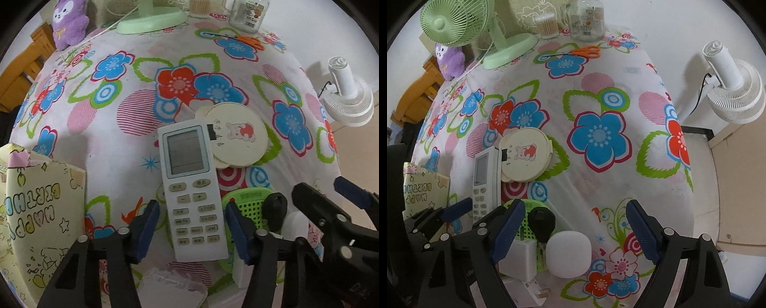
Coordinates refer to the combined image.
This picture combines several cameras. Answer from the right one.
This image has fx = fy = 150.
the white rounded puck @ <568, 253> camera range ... 12.4 centimetres
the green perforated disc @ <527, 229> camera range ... 14.6 centimetres
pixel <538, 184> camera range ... 16.9 centimetres
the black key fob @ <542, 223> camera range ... 13.9 centimetres
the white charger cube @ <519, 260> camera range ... 11.4 centimetres
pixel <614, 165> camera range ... 16.4 centimetres
